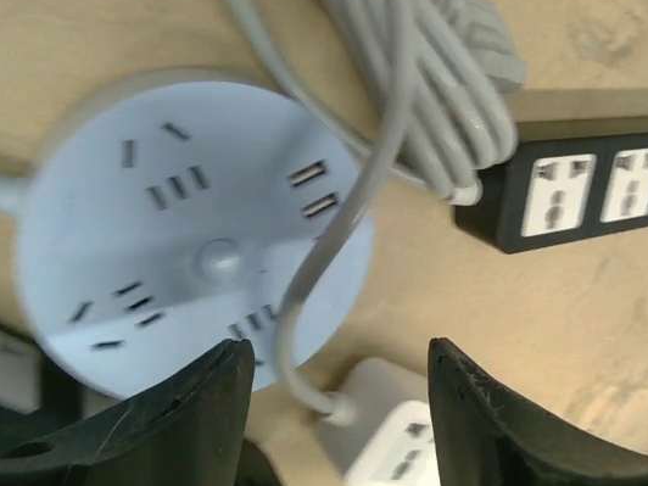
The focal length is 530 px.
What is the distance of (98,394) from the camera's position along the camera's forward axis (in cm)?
17.2

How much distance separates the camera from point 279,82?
0.577ft

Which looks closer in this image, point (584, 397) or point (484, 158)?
point (484, 158)

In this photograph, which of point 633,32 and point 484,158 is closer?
point 484,158

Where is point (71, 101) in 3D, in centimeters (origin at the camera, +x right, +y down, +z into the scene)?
(-7.4, -4.1, 16.1)

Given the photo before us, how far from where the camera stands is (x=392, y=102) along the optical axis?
14.4 centimetres

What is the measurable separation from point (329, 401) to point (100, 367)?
88 millimetres

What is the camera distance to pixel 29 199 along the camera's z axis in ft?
0.455

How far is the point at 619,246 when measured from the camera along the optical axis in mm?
297

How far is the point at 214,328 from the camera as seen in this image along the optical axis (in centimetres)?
17.4

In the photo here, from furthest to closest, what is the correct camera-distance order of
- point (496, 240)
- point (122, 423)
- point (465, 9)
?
point (496, 240) > point (465, 9) > point (122, 423)

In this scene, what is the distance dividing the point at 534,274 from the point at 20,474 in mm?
266

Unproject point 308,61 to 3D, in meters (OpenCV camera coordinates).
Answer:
(-0.005, -0.063, 0.184)

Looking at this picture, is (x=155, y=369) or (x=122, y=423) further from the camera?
(x=155, y=369)

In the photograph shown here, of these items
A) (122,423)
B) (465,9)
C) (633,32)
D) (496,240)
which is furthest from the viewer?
(633,32)

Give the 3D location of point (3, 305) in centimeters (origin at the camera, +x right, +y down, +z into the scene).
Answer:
(-10.1, 2.0, 17.3)

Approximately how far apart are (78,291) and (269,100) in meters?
0.076

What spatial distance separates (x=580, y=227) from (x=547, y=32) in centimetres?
8.6

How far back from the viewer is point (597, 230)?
23.5 cm

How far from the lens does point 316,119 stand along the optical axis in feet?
0.532

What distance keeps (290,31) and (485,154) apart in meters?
0.077

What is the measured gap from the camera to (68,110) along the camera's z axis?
161mm

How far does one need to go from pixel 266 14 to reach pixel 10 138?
8.5cm
